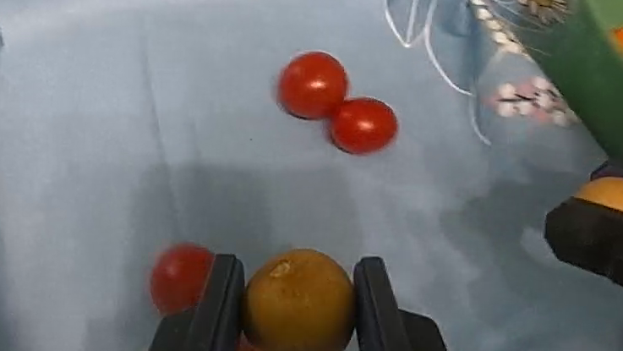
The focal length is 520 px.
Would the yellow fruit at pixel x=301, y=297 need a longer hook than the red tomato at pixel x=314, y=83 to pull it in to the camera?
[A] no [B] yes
[A]
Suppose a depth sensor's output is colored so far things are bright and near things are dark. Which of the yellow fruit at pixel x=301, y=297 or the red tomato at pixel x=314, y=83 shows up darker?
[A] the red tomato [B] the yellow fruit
[B]
